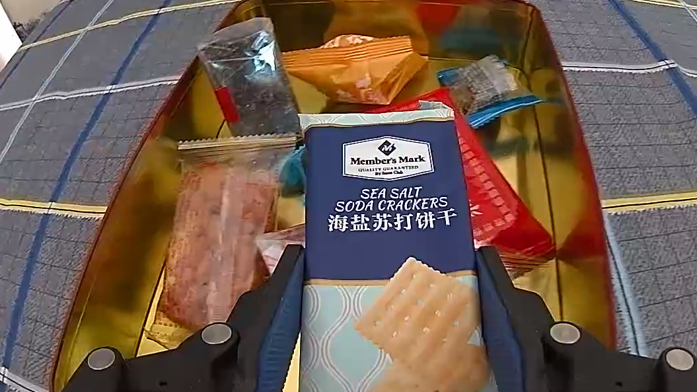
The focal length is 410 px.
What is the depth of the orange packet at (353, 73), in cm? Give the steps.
Actual span ≈ 3.6 cm
Opposite edges: (353, 102), (355, 34)
Apparent span = √((355 − 353)² + (102 − 34)²) = 68 px
Distance = focal length × actual span ÷ apparent span = 410 × 3.6 ÷ 68 = 21.7 cm
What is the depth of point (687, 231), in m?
0.17
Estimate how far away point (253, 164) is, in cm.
17.3
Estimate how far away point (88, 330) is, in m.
0.11
